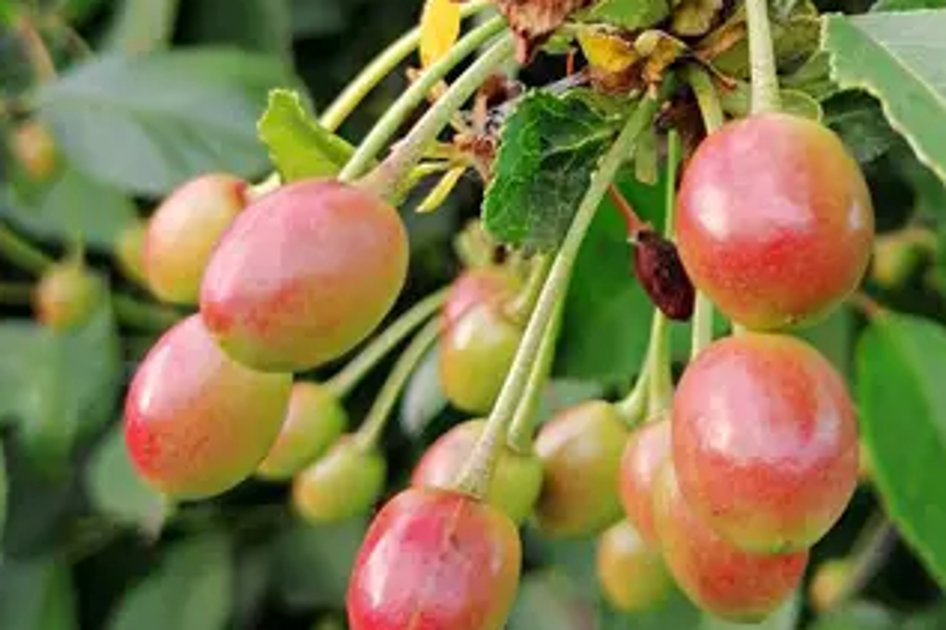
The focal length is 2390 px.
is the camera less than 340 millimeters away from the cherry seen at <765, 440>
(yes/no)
yes
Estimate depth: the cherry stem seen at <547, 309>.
roughly 166 millimeters
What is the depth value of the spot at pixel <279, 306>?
roughly 153 millimeters
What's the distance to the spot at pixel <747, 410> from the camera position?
roughly 149 millimeters
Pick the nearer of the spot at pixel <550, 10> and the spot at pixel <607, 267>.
the spot at pixel <550, 10>
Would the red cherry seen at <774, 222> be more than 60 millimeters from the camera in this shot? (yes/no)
yes
